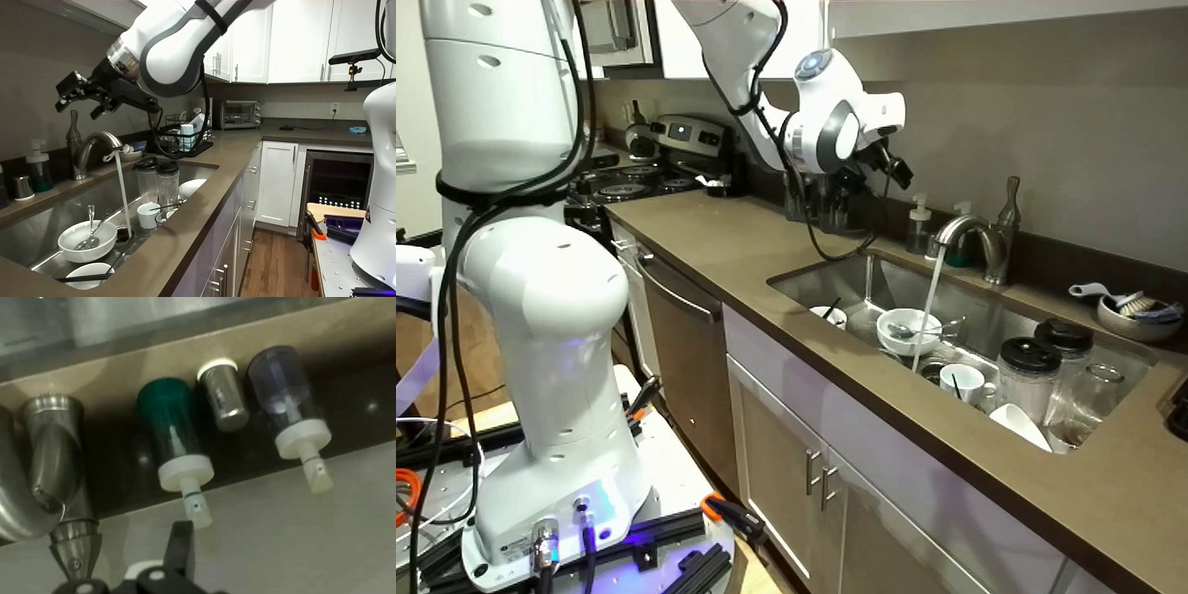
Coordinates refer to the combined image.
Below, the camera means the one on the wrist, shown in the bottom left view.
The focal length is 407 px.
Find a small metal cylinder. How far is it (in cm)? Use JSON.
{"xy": [224, 394], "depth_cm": 44.2}
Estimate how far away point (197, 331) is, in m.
0.412
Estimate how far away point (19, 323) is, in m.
0.373
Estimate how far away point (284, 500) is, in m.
0.522
